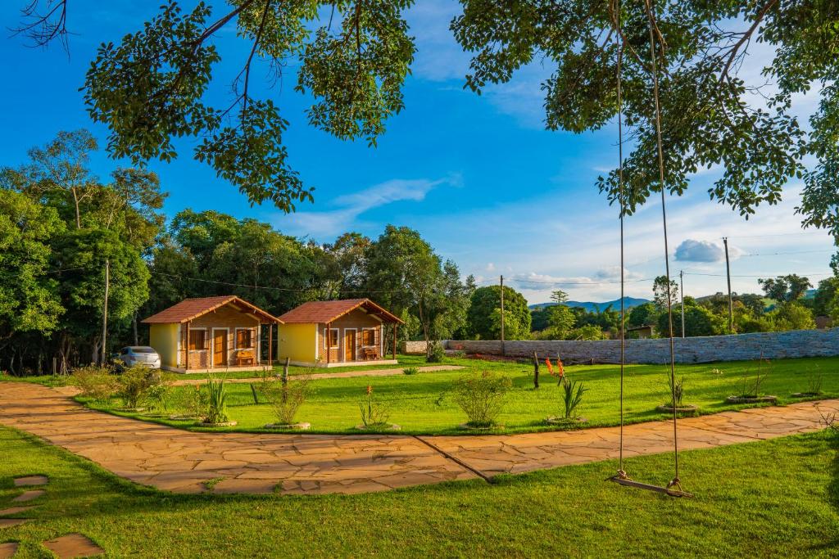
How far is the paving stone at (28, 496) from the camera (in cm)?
533.2
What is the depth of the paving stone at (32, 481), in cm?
592.6
